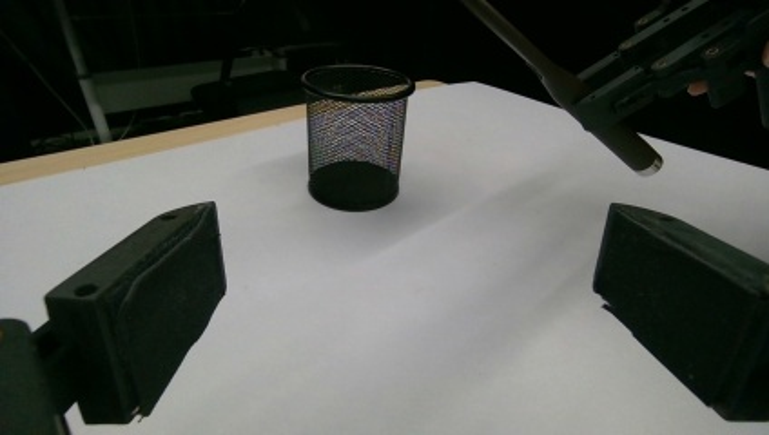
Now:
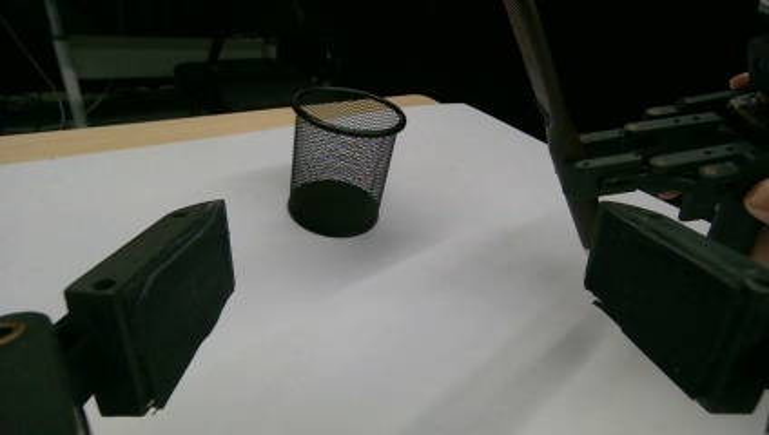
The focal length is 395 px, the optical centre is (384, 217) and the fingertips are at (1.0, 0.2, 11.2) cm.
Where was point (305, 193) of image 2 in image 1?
[323, 174]
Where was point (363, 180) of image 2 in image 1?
[379, 153]
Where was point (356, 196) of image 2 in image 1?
[374, 172]
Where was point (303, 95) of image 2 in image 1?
[310, 74]
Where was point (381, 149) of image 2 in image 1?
[394, 114]
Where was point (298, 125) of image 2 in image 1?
[309, 106]
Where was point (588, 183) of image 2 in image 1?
[603, 113]
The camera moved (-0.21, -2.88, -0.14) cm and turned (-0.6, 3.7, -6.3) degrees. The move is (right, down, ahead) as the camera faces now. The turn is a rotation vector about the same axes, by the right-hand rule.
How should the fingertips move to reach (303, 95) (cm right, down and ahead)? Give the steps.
Match in image 1: (310, 74)
Lens distortion: small
With the camera's turn undone = (310, 74) rotated by (0.6, -3.7, 6.3) degrees = (300, 59)
Disparity in y = 59 - 95 = -36 px
Pixels from centre = 59 - 217 = -158 px
Depth = (focal length * move down - pixels from centre * move ahead) / disparity = (395 * (-2.88) - (-158) * (-0.14)) / (-36) = (-1137.6 - 22.12) / (-36) = -1159.72 / (-36) = 32.2 cm
Right of the camera ≈ -6.6 cm
Down from the camera ≈ -10.1 cm
Offset = (right, down, depth) - fingertips = (-6.6, -10.1, 32.2) - (1.0, 0.2, 11.2) = (-7.6, -10.3, 21.0) cm
Between the fingers? no
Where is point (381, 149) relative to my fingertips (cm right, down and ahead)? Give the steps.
Match in image 1: (394, 114)
Lens distortion: small
With the camera's turn undone = (394, 114) rotated by (0.6, -3.7, 6.3) degrees = (380, 110)
Disparity in y = 110 - 149 = -39 px
Pixels from centre = 110 - 217 = -107 px
Depth = (focal length * move down - pixels from centre * move ahead) / disparity = (395 * (-2.88) - (-107) * (-0.14)) / (-39) = (-1137.6 - 14.98) / (-39) = -1152.58 / (-39) = 29.6 cm
Right of the camera = (x - centre x) * depth / focal length = (381 - 384) * 29.6 / 395 = -0.2 cm
Down from the camera = (y - centre y) * depth / focal length = (149 - 217) * 29.6 / 395 = -5.1 cm
Offset = (right, down, depth) - fingertips = (-0.2, -5.1, 29.6) - (1.0, 0.2, 11.2) = (-1.2, -5.3, 18.4) cm
Between the fingers? no
